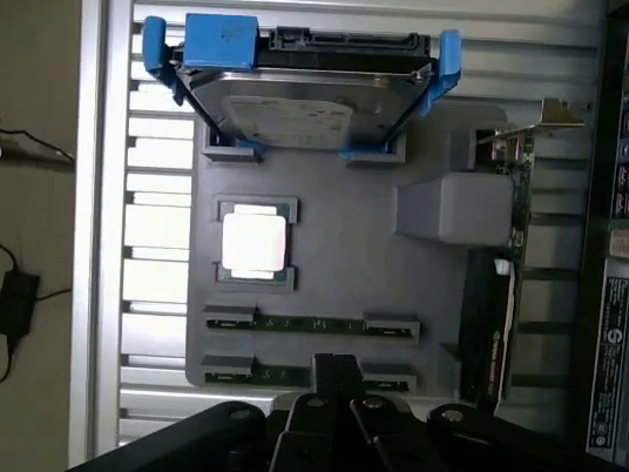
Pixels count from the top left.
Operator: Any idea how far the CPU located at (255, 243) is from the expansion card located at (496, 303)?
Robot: 15.3cm
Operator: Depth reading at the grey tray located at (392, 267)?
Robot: 32.5cm
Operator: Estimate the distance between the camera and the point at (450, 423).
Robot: 10.1cm
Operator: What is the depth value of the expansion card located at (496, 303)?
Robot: 25.6cm
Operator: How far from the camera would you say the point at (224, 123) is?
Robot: 24.9cm
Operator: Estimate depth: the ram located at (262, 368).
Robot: 32.2cm
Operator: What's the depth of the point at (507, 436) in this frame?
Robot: 9.5cm
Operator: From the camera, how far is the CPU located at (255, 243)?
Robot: 30.9cm
